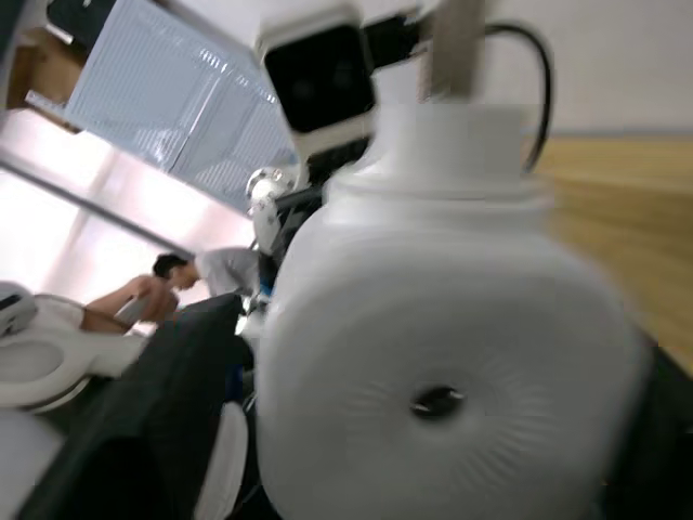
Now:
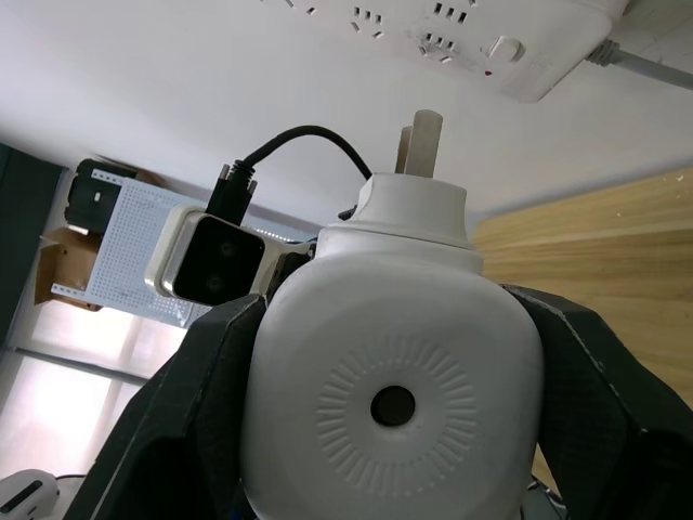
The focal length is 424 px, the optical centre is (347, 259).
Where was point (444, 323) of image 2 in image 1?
moved
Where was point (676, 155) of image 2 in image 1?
out of view
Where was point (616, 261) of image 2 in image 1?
[667, 217]
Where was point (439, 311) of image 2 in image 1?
moved
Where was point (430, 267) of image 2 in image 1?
moved
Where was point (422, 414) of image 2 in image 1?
moved
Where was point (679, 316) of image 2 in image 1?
out of view
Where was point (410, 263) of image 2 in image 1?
moved
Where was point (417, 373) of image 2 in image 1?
moved
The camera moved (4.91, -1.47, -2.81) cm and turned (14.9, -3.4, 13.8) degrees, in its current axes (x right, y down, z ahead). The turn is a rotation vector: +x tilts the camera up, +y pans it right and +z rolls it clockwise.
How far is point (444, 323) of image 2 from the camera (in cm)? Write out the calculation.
Same point in image 1: it moved, so can't triangulate
Estimated depth ≈ 7.8 cm
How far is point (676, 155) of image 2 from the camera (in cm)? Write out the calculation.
Same point in image 1: out of view, so can't triangulate
Estimated depth ≈ 37.1 cm
